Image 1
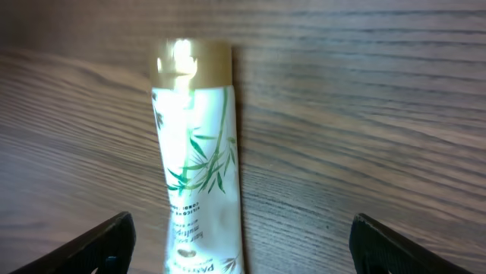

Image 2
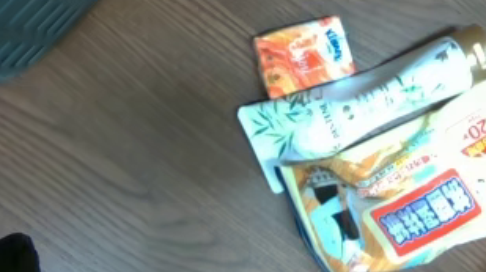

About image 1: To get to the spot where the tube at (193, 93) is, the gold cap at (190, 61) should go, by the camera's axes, 0.001 m to the right, 0.017 m down and 0.004 m forward.
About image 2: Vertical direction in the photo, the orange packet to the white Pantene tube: down.
